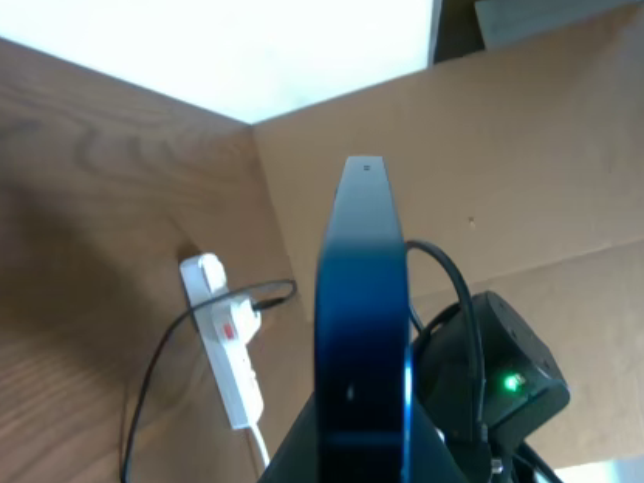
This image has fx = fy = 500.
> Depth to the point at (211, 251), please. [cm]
66.8cm.
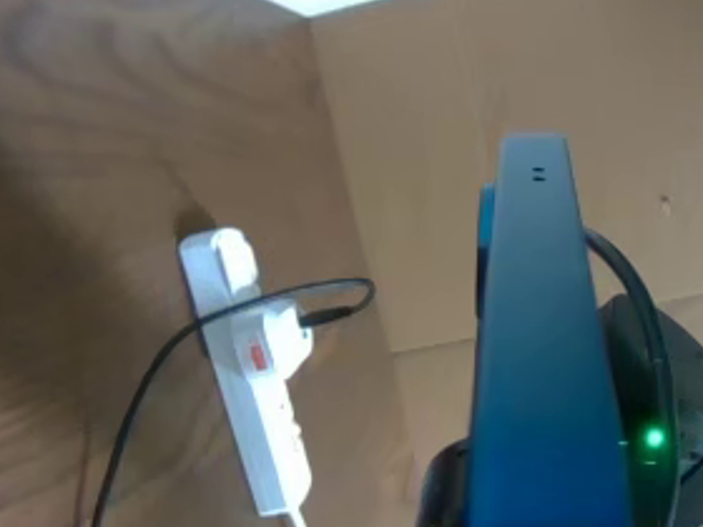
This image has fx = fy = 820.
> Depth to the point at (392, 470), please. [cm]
90.7cm.
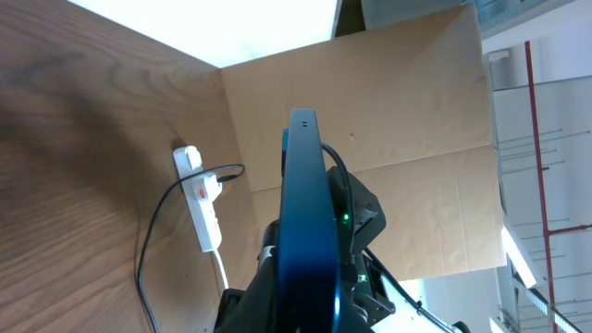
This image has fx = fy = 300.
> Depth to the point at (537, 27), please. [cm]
214.0cm.
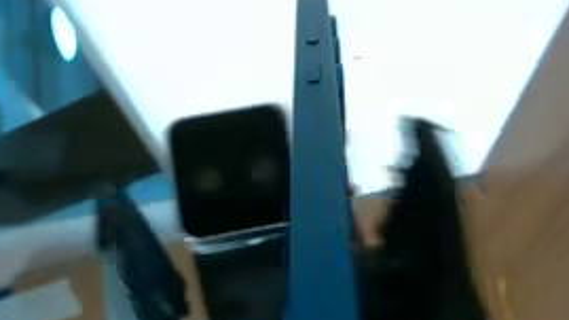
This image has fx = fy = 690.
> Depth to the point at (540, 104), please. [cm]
61.2cm.
